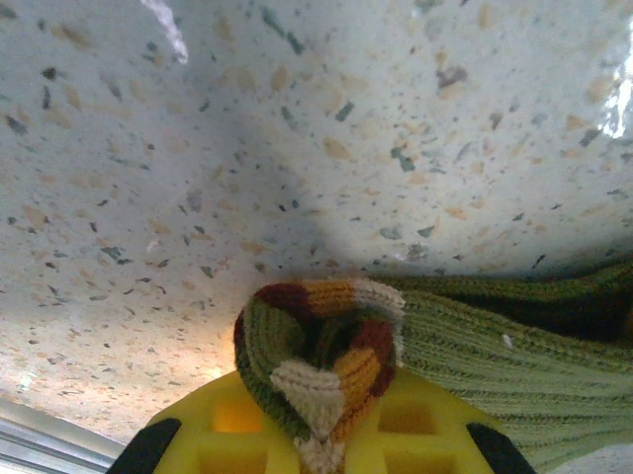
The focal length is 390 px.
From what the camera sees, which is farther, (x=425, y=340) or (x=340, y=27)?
(x=425, y=340)

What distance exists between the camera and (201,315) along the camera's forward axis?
89mm

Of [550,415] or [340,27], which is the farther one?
[550,415]

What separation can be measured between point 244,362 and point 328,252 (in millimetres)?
26

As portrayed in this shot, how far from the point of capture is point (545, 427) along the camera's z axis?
10.3 centimetres

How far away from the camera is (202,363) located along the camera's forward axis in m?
0.107

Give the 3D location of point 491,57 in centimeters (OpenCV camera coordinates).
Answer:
(2.1, -2.2, 4.6)

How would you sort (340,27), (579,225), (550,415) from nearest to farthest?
(340,27), (579,225), (550,415)

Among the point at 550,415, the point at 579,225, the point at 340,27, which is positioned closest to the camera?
the point at 340,27

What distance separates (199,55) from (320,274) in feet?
0.147

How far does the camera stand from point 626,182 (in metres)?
0.059

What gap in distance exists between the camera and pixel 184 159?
5.8 centimetres

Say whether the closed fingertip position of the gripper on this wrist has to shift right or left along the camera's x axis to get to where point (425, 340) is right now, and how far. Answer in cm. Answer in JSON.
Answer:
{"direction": "right", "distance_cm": 2.1}

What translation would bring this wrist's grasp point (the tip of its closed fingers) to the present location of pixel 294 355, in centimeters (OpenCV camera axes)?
(-0.5, -1.2, -2.2)

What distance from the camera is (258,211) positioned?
6.6 centimetres

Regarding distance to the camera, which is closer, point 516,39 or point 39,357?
point 516,39

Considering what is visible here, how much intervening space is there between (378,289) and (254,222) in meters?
0.026

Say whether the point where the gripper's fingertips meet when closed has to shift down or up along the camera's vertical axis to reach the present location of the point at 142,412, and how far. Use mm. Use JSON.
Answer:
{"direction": "down", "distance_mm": 28}

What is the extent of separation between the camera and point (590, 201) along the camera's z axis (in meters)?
0.062

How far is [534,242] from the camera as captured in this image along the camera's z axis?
0.069m

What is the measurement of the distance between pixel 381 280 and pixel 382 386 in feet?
0.066

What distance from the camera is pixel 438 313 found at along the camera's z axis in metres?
0.074

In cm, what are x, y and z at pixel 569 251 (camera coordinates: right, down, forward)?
(4.7, 0.3, 7.1)

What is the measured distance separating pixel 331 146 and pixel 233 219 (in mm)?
22

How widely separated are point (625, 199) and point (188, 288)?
0.082 metres

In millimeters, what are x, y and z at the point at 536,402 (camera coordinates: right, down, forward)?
(54, 41, 94)

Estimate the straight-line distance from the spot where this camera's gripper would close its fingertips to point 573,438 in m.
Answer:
0.081
